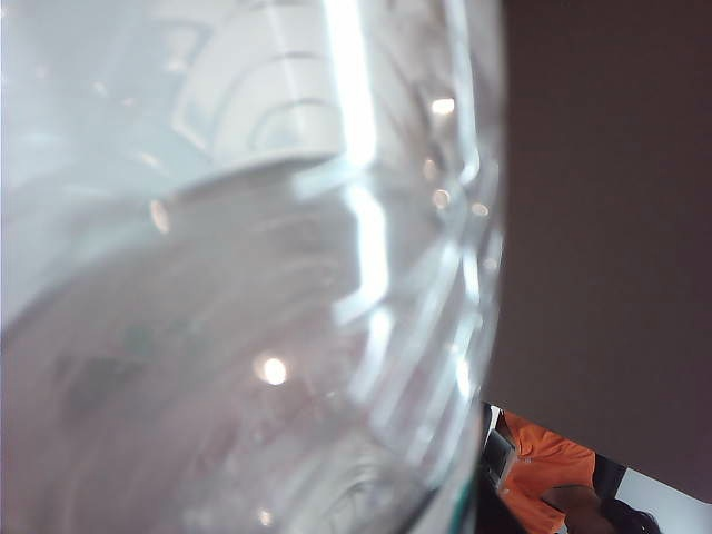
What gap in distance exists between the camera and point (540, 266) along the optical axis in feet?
1.611

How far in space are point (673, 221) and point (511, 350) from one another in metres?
0.203

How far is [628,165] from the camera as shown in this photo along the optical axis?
1.375 ft

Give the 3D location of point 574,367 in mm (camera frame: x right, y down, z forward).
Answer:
(212, 102, 507)

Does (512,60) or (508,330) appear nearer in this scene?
(512,60)

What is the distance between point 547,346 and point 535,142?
8.02 inches

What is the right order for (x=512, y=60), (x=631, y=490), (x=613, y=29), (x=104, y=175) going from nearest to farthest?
(x=104, y=175) → (x=613, y=29) → (x=512, y=60) → (x=631, y=490)

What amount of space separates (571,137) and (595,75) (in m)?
0.052

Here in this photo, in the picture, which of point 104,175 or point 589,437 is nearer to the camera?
point 104,175

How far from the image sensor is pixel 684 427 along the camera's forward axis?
466 mm

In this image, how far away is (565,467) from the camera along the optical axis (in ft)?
5.369

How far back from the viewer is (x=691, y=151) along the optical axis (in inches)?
15.39

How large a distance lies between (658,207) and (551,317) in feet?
0.466

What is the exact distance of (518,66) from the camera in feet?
1.456

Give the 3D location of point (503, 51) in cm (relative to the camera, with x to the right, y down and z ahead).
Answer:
(12.4, -18.7, 44.5)

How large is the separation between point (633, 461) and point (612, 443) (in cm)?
2.5

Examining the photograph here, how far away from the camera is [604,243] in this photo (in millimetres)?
449

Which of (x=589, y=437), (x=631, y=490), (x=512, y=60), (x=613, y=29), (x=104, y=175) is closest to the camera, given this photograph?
(x=104, y=175)

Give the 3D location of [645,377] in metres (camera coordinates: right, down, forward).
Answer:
(0.262, 0.104, 0.470)

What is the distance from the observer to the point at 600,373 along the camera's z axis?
49.4 centimetres

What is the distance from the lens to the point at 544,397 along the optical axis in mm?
538

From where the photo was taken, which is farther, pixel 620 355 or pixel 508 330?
pixel 508 330

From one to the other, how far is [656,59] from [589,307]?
8.53 inches
